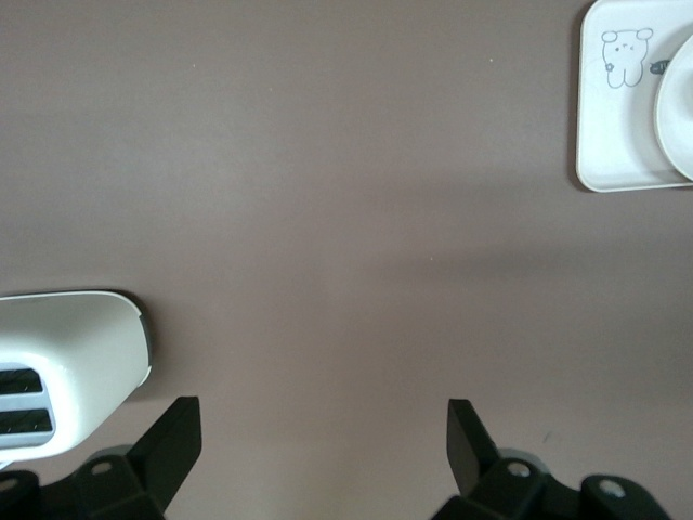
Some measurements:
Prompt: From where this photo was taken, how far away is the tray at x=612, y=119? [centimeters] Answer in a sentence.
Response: The depth is 51 cm.

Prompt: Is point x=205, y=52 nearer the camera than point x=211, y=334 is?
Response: Yes.

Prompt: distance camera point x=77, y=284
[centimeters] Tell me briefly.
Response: About 53 cm from the camera.

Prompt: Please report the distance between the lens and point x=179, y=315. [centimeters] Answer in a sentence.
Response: Its depth is about 54 cm.

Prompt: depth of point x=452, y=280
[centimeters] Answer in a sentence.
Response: It's about 54 cm away.

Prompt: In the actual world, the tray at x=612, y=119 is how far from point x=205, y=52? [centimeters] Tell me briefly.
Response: 49 cm or so.

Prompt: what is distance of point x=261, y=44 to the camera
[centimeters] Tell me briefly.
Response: About 48 cm.

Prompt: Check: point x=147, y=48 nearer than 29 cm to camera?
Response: No.

